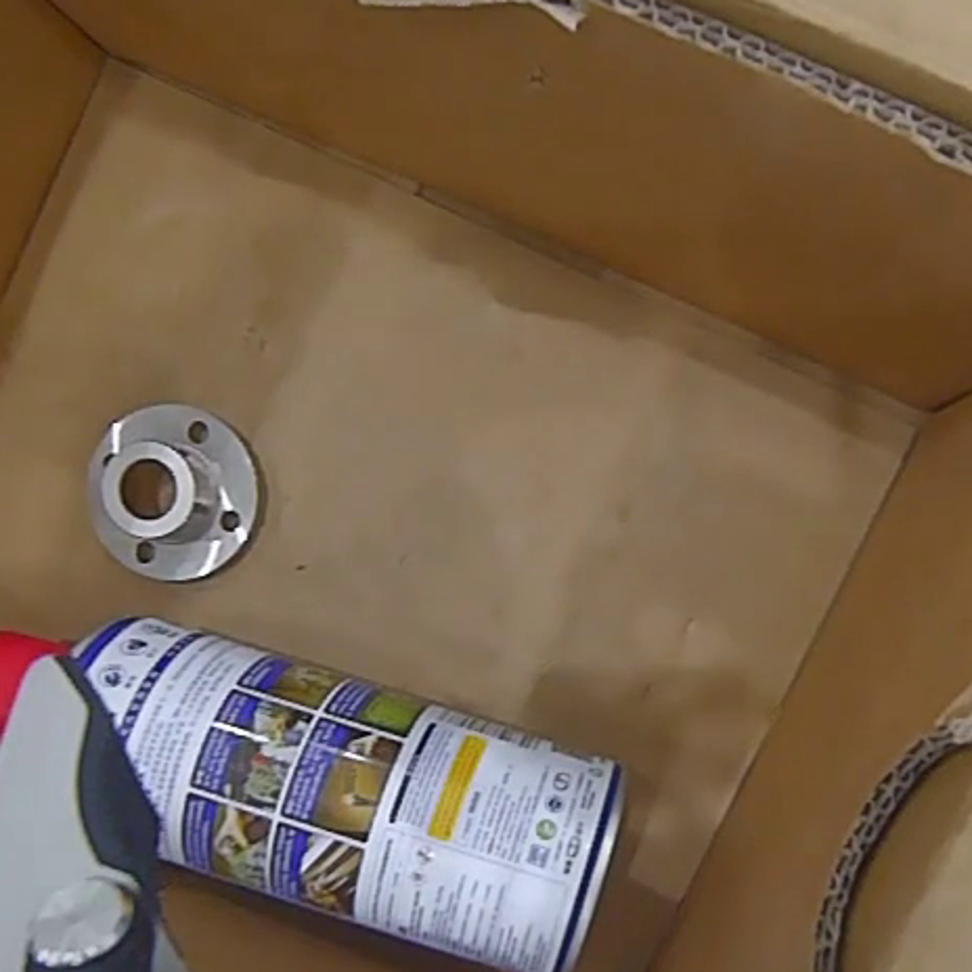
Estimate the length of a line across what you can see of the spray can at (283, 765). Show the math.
Real size ≈ 6.2 cm
Edges: (244, 888), (316, 665)
Size in the image = sqrt((316 - 244)^2 + (888 - 665)^2) = 234 px
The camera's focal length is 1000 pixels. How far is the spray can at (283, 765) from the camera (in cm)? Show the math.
Depth = focal length * real size / size in the image = 1000 * 6.2 / 234 = 26.5 cm
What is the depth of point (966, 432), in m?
0.249
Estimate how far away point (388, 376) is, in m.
0.316
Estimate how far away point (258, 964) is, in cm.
26.6
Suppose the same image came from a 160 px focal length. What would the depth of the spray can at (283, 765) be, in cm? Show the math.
Depth = focal length * real size / size in the image = 160 * 6.2 / 234 = 4.2 cm
